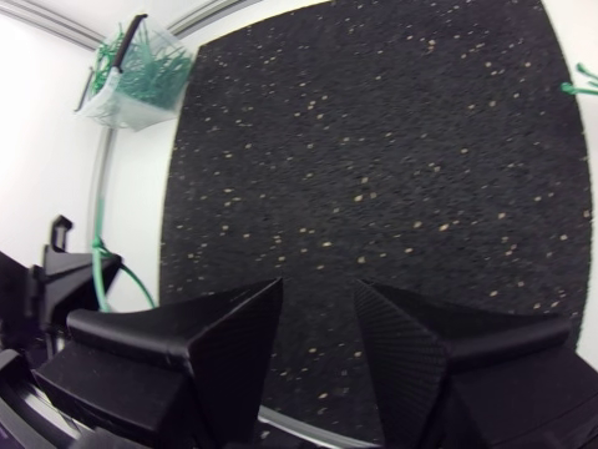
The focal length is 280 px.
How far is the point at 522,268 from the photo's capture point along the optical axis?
0.20 meters

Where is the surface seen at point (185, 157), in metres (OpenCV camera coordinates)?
(-0.191, -0.108, 0.436)

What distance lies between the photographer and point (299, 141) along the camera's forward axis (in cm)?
32.7

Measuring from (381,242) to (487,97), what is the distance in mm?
190

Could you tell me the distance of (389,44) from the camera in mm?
277

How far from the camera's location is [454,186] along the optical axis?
0.782 feet

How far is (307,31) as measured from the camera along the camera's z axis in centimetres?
33.8

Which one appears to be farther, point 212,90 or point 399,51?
point 212,90

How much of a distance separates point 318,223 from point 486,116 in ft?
0.70

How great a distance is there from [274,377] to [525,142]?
390 millimetres

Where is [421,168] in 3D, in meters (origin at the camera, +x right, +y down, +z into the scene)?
(0.120, -0.054, 0.255)

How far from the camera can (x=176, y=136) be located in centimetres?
45.8

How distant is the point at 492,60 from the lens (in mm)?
216

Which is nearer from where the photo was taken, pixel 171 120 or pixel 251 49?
pixel 251 49

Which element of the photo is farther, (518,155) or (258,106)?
(258,106)

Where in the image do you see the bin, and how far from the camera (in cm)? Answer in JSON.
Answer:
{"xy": [135, 75], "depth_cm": 36.7}

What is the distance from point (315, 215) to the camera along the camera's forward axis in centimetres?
30.9

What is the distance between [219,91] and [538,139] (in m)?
0.44
